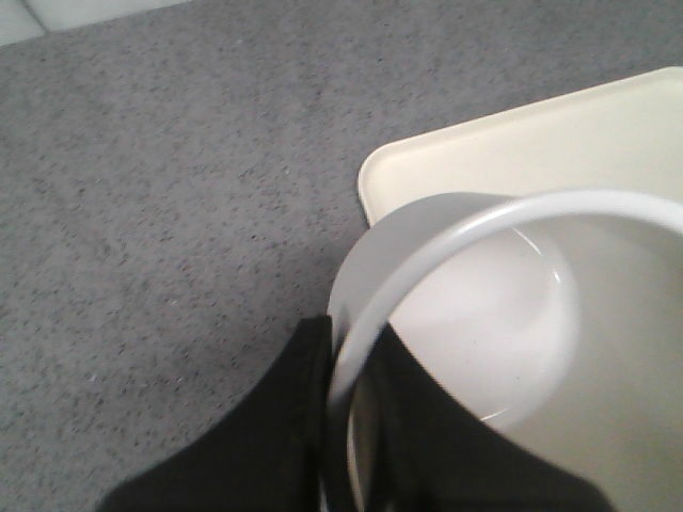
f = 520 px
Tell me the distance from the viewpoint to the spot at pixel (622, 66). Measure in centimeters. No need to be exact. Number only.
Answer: 46
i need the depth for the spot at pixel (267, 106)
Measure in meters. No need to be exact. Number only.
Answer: 0.44
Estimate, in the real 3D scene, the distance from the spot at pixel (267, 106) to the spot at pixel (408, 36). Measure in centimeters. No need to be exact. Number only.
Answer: 14
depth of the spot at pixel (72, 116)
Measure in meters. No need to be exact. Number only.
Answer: 0.43
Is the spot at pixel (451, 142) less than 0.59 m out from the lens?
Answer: Yes
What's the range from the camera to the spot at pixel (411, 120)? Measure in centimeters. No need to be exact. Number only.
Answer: 44
